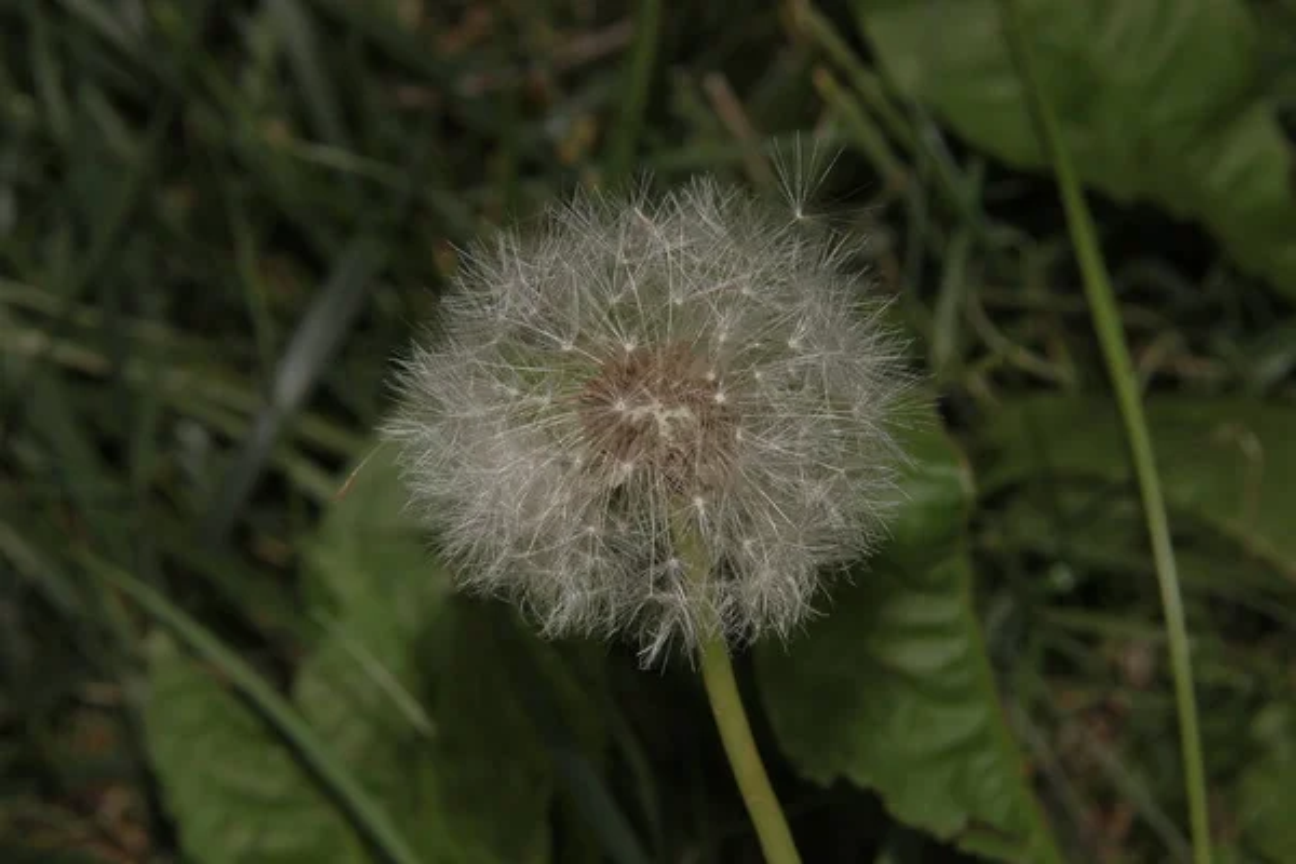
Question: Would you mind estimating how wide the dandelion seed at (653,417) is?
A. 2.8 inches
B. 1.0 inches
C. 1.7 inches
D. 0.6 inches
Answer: C.

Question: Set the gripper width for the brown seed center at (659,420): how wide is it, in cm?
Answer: 1.3 centimeters

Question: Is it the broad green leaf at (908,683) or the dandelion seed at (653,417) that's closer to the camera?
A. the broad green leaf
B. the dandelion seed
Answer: B.

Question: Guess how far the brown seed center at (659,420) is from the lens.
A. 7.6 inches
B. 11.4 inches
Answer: A.

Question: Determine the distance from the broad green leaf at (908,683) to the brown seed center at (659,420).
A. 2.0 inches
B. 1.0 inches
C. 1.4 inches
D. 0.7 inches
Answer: A.

